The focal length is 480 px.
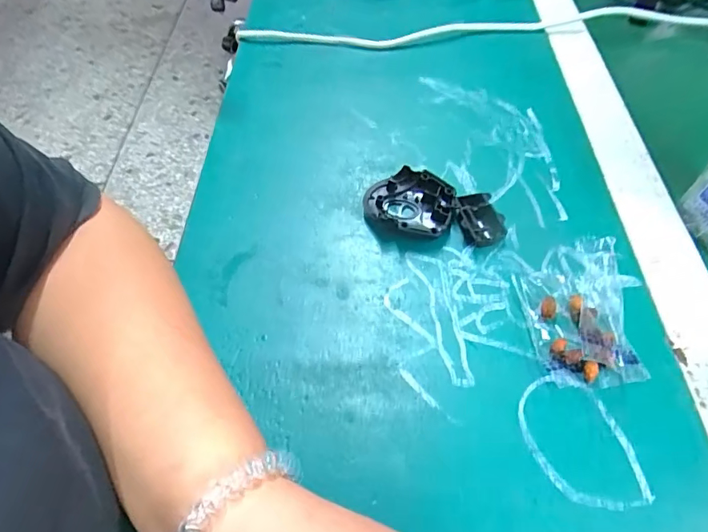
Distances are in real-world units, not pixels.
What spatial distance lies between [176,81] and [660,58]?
1.687 metres

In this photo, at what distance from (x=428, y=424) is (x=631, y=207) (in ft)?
0.715

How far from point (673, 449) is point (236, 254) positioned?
270mm

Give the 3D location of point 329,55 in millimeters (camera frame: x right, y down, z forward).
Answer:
(-24, -206, 472)

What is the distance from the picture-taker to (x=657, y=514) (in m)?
0.222

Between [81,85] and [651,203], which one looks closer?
[651,203]

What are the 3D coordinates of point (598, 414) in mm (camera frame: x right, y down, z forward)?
(127, 77, 250)

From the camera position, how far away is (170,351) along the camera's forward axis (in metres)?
0.214

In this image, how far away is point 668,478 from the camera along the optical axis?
233 millimetres

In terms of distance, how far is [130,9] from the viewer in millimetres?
2157

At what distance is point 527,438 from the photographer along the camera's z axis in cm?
24.3

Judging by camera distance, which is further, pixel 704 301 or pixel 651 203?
pixel 651 203

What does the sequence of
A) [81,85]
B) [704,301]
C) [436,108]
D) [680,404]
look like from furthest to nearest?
[81,85], [436,108], [704,301], [680,404]

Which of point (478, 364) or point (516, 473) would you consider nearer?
point (516, 473)

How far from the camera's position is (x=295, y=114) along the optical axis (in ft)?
1.339

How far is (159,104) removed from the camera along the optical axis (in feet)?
5.442

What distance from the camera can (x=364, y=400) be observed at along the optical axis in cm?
26.1

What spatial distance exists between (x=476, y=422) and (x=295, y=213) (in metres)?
0.181

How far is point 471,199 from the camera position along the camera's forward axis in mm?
328

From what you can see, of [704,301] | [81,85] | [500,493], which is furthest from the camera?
[81,85]

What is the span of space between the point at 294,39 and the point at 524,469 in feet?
1.406

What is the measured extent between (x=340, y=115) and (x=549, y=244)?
0.200 m

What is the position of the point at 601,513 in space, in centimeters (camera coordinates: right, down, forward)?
(11.5, 11.5, 22.3)
